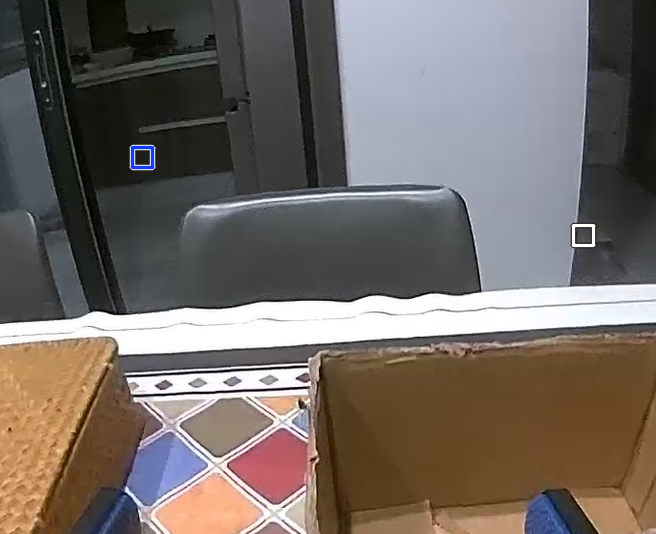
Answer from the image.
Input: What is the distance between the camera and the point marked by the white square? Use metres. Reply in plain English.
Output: The depth of the point marked by the white square is 1.91 m.
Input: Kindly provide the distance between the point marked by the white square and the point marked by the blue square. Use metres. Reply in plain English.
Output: A string stretched from the point marked by the white square to the point marked by the blue square would measure 2.48 m.
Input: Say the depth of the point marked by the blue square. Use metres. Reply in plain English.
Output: The depth of the point marked by the blue square is 3.34 m.
